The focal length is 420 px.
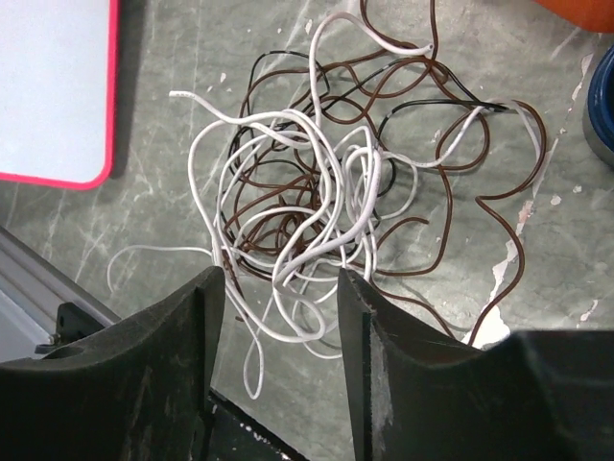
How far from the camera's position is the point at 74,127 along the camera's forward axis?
30.5cm

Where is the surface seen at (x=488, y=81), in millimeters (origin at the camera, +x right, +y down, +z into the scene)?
(81, -67, 186)

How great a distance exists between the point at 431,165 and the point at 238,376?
0.19 m

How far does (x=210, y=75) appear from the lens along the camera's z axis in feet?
0.89

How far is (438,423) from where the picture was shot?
0.05 m

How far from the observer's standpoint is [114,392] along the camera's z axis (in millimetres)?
60

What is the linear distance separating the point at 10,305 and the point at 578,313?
52.7 centimetres

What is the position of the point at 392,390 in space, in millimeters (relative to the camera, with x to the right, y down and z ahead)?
(14, 25, 66)

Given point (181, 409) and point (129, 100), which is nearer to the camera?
point (181, 409)

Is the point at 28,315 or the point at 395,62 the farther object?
the point at 28,315

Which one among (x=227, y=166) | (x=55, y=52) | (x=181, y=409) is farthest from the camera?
(x=55, y=52)

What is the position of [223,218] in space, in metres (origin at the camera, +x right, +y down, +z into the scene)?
(-0.055, -0.008, 0.272)

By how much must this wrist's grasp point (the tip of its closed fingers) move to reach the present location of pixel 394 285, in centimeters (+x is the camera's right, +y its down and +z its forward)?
(5.5, 1.1, 7.0)

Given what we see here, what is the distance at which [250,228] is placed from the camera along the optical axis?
0.862 ft

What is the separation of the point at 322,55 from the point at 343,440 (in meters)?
0.22

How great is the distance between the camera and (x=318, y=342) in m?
0.25

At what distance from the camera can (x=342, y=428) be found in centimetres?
24.4

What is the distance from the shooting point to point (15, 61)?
0.29 metres

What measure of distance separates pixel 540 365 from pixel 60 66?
0.35 meters

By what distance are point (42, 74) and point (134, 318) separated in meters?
0.28

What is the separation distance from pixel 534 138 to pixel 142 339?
0.17m

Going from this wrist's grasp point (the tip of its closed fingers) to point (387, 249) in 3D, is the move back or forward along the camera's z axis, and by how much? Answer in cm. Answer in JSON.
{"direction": "forward", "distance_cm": 7.0}

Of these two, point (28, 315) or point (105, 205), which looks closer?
point (105, 205)

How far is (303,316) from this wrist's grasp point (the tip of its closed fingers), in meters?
0.11

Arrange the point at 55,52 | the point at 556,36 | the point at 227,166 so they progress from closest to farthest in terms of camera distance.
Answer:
the point at 556,36 → the point at 227,166 → the point at 55,52

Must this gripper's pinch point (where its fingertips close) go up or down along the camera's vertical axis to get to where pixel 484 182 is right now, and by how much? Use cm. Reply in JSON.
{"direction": "up", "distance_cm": 4.0}

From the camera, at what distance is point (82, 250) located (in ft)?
1.23
